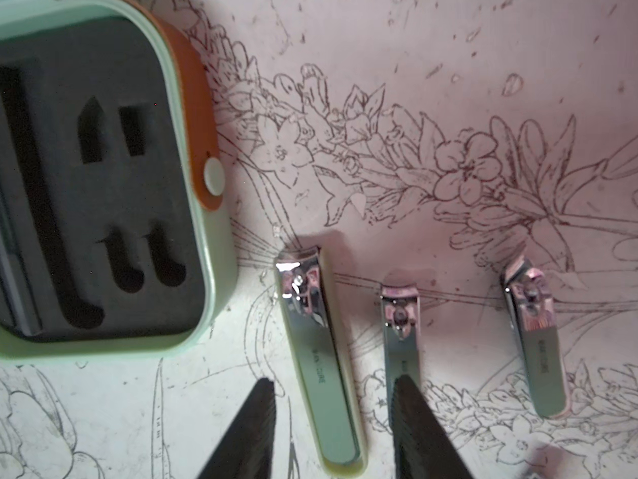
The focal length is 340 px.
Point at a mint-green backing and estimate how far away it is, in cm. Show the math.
Pixel: (317, 353)
Opposite edges: (296, 248), (348, 477)
Size in the image = √((348 − 296)² + (477 − 248)²) = 235 px
Physical size ≈ 8.8 cm
Depth = focal length × physical size / size in the image = 340 × 8.8 / 235 = 12.7 cm
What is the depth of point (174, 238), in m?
0.120
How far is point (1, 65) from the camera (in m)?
0.108
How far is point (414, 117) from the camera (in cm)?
11.0
